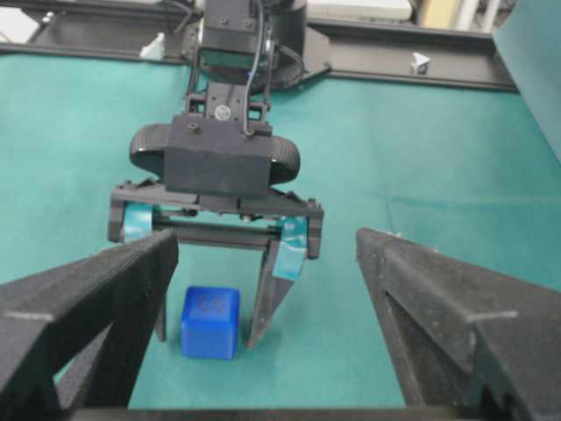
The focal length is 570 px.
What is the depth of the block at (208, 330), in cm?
40.4
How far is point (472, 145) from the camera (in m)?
0.646
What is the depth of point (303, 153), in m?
0.605
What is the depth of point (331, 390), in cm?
40.6
